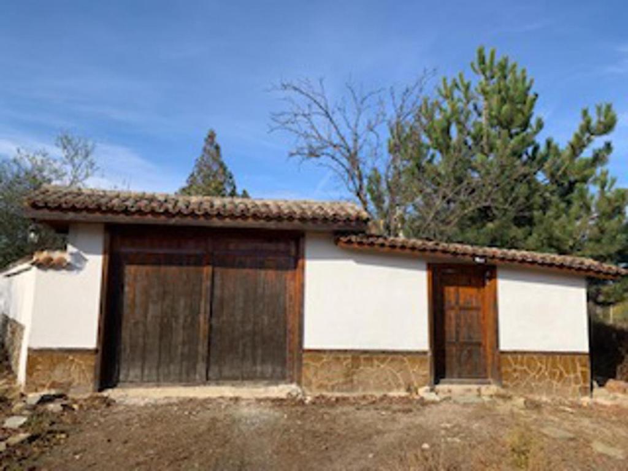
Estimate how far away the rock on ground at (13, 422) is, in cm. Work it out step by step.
Endpoints: (4, 421), (26, 421)
Physical size ≈ 27.8 cm
Apparent size = 26 − 4 = 22 px
Focal length ≈ 450 px
Depth = focal length × physical size ÷ apparent size = 450 × 27.8 ÷ 22 = 568.6 cm
